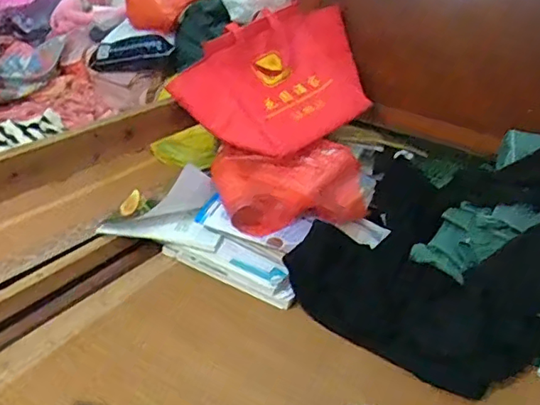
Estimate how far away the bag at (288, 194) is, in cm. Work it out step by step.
Edge pixels: (216, 188), (360, 166)
Actual size: about 29.8 cm
Size in pixels = sqrt((360 - 216)^2 + (188 - 166)^2) = 146 px
Focal length: about 550 px
Distance = focal length * actual size / size in pixels = 550 * 29.8 / 146 = 112.3 cm
